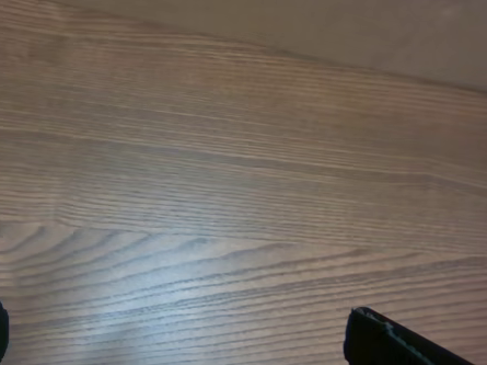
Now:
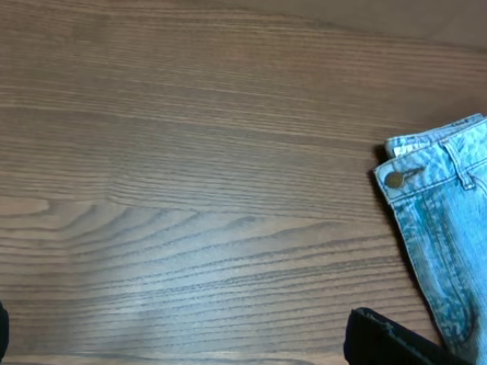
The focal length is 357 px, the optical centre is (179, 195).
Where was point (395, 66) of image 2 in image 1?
[345, 93]
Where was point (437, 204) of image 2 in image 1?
moved
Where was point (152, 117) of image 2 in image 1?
[106, 139]
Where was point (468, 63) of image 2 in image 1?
[412, 92]
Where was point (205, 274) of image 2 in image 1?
[154, 297]
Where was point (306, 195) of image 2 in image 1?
[258, 217]
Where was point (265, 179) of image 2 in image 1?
[217, 201]
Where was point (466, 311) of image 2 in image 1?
hidden
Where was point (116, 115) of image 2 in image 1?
[69, 136]
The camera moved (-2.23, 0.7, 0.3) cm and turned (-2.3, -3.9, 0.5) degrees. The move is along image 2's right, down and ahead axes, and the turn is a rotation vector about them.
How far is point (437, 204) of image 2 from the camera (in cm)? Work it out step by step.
In image 1: it moved, so can't triangulate
Estimated depth: about 35.4 cm
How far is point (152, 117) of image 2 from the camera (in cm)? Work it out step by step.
In image 1: (106, 139)
Lens distortion: small
With the camera's turn undone = (106, 139) rotated by (2.3, 3.9, -0.5) degrees = (130, 125)
Disparity in x = 130 - 152 = -22 px
Pixels from centre = 130 - 179 = -49 px
Depth = (focal length * move right - pixels from centre * move ahead) / disparity = (357 * (-2.23) - (-49) * 0.3) / (-22) = (-796.11 - (-14.7)) / (-22) = -781.41 / (-22) = 35.5 cm
